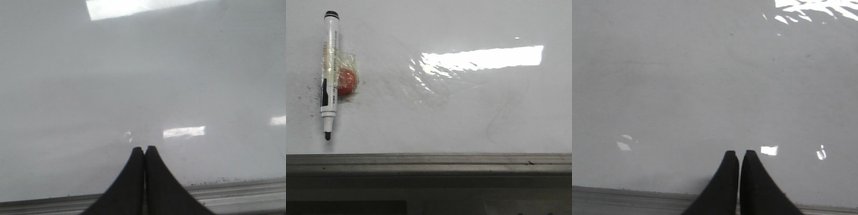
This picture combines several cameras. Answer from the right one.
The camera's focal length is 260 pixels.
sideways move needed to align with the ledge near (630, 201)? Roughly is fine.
Left: 0.06 meters.

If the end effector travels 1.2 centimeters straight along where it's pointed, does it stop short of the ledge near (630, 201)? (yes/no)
Yes.

